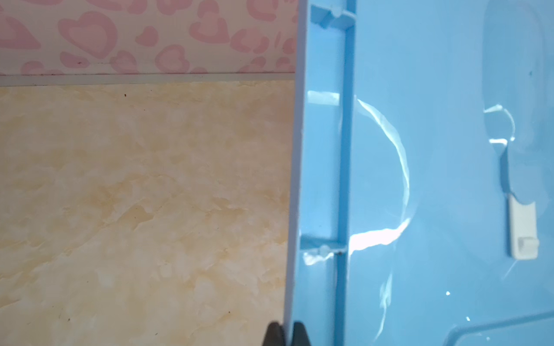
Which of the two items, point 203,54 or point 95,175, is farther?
point 203,54

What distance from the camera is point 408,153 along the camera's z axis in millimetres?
121

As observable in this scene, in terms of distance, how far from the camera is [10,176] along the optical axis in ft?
1.213

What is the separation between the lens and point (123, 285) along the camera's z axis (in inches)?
13.72

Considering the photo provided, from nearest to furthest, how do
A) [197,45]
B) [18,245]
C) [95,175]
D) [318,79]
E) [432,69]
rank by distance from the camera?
[318,79] → [432,69] → [18,245] → [95,175] → [197,45]

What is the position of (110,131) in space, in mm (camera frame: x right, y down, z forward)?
(-244, -57, 435)

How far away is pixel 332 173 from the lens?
0.353 feet

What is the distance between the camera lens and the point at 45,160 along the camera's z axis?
0.390m

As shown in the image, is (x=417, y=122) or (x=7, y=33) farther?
(x=7, y=33)

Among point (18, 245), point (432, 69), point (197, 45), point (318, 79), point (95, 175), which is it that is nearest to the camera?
point (318, 79)

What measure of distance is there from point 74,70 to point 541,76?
1.908 feet

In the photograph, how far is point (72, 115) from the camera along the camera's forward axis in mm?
430

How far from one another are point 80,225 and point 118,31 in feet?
0.906

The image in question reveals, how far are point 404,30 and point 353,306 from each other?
0.353 ft

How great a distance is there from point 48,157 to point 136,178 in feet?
0.367

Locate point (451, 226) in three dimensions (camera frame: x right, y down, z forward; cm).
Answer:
(7.8, 2.2, 12.8)

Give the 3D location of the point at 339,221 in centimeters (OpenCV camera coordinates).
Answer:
(2.3, 1.7, 10.7)

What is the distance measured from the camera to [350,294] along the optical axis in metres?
0.108

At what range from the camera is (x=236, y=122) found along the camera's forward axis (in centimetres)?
50.4

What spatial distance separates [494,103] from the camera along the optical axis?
5.52 inches

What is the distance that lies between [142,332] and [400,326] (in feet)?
1.032

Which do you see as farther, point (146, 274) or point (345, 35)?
point (146, 274)

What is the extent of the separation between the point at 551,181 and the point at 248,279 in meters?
0.328
